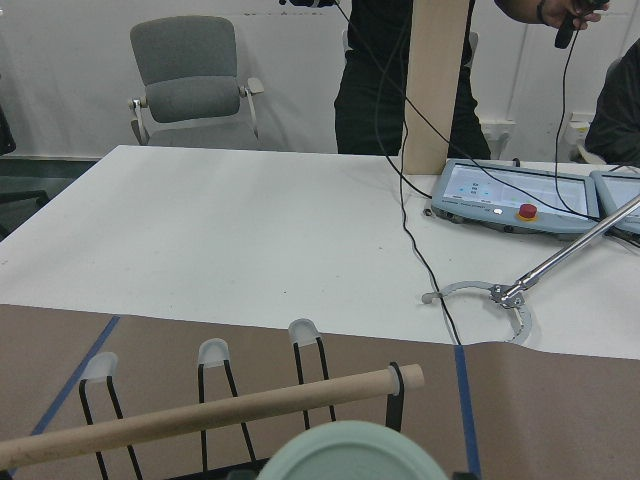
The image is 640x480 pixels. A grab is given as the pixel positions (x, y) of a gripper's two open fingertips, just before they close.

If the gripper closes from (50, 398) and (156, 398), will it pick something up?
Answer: Yes

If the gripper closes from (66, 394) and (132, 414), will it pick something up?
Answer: Yes

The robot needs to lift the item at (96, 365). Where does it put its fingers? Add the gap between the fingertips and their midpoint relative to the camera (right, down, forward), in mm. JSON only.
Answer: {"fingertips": [[58, 386], [152, 408]], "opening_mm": 74, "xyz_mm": [-147, 105, 317]}

